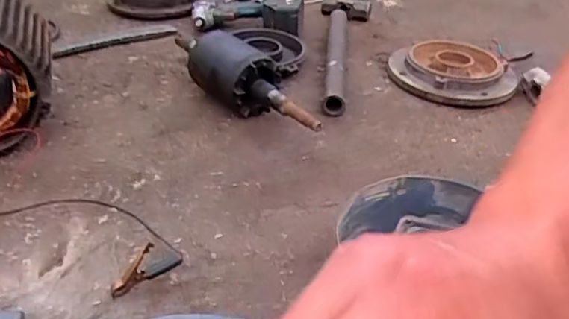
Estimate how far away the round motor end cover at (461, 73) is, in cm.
111.5
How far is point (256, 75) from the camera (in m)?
0.93
